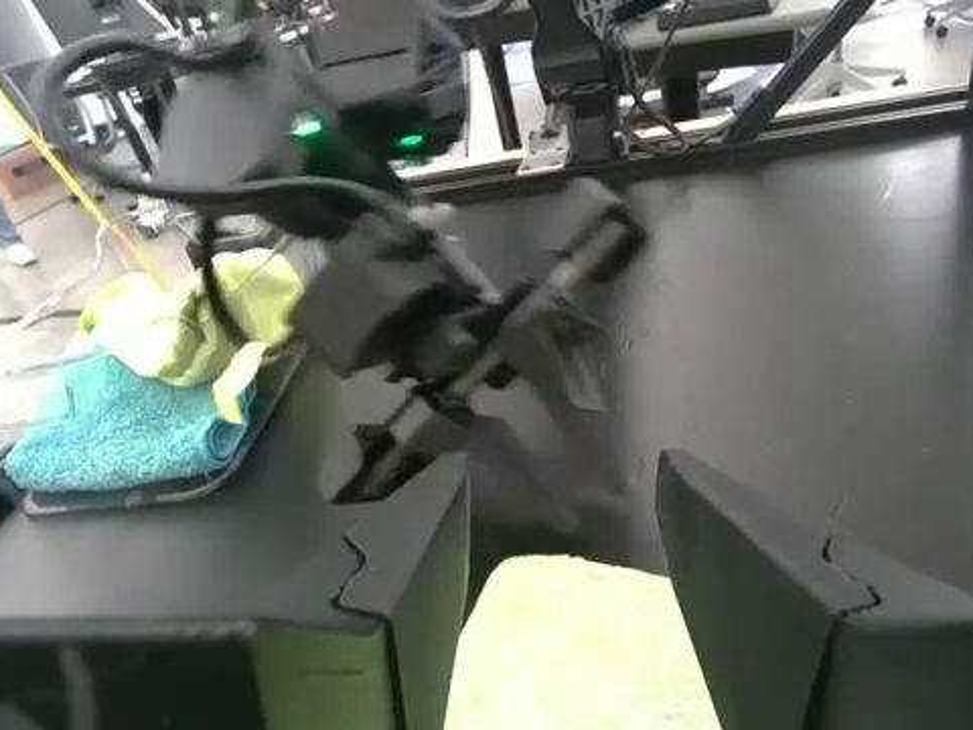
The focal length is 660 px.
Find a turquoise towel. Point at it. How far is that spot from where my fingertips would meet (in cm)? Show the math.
Where the fingertips would meet: pixel (567, 486), depth: about 11.0 cm
Turquoise towel: pixel (146, 434), depth: about 38.5 cm
Forward = object depth - fingertip depth = 38.5 - 11.0 = 27.5 cm
Right of the fingertips: about -22.2 cm
Down from the fingertips: about 1.8 cm
Straight-line distance = sqrt(forward^2 + right^2 + down^2) = sqrt(27.5^2 + (-22.2)^2 + 1.8^2) = 35.4 cm
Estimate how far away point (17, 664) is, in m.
0.035
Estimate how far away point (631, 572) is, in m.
0.263
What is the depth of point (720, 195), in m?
0.597
